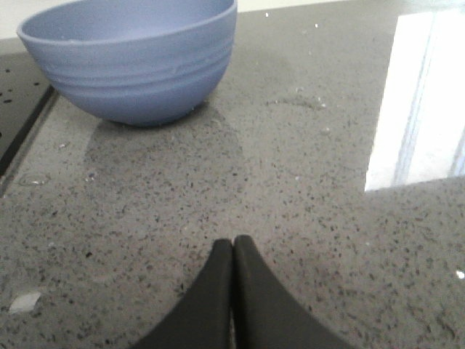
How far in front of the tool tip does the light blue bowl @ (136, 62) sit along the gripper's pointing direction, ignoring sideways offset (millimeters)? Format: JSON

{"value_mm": 112}

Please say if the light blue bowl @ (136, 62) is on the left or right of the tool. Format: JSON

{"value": "left"}

